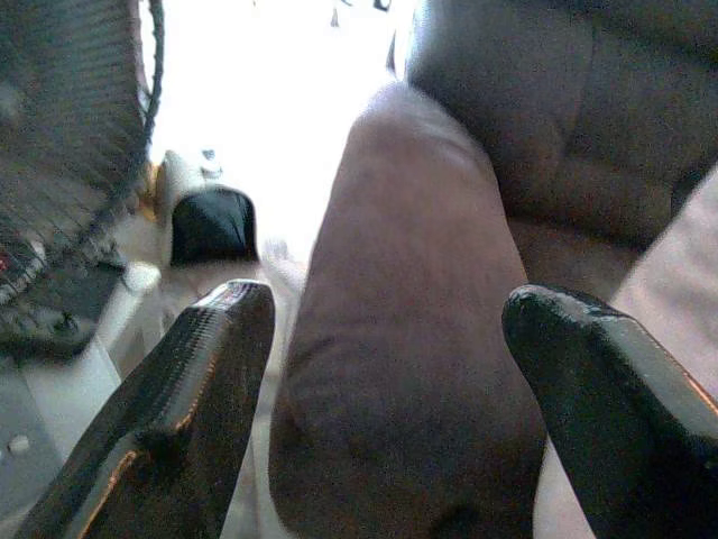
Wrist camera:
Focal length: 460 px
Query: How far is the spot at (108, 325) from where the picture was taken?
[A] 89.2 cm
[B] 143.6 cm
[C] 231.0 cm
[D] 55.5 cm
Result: D
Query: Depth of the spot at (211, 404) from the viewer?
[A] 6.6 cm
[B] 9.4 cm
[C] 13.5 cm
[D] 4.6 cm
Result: A
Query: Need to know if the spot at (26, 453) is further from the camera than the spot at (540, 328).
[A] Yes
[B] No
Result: A
